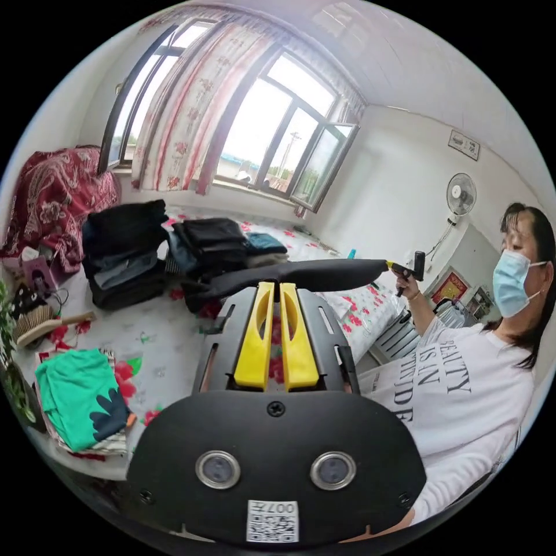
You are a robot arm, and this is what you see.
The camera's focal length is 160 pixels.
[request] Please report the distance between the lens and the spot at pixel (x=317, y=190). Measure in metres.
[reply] 2.01 m
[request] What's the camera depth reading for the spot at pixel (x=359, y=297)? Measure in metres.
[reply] 1.48 m
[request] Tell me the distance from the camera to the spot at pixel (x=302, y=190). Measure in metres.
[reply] 2.20 m
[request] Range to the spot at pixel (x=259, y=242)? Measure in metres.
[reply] 0.89 m
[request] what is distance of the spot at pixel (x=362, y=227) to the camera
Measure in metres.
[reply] 1.98 m
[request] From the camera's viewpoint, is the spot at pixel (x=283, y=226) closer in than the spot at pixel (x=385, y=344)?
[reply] no
